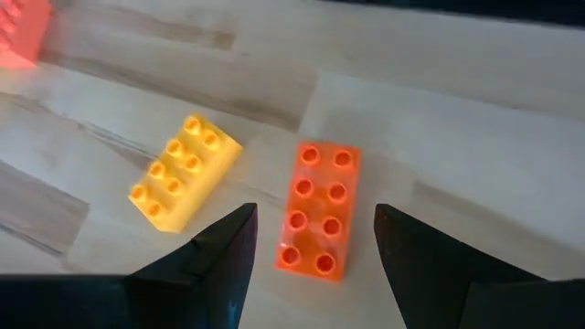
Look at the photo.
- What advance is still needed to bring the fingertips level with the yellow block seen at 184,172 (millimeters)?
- 57 mm
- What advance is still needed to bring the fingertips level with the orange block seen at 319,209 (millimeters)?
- 28 mm
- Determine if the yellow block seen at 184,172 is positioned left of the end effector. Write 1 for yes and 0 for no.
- 1
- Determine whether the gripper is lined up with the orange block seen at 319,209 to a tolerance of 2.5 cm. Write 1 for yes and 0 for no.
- 1
